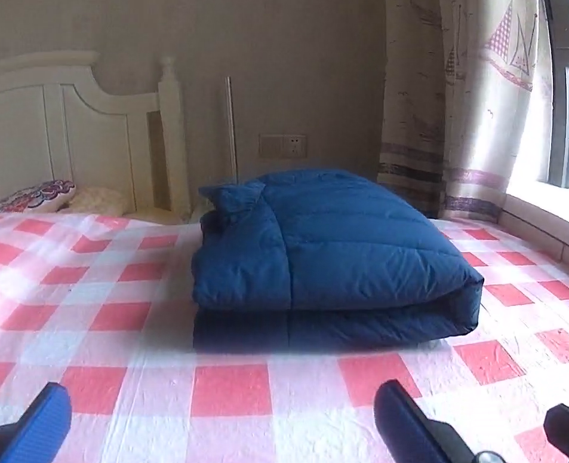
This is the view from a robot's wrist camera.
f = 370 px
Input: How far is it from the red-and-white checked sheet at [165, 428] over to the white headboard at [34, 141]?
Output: That's roughly 53.3in.
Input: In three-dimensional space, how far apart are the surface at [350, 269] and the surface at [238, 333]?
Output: 4.3in or so.
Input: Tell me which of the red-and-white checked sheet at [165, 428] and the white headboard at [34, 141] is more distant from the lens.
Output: The white headboard is the more distant one.
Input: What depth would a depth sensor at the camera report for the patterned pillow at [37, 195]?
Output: It's roughly 36.9in from the lens.
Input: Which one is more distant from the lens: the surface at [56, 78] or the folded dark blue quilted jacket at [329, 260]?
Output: The surface at [56, 78] is farther.
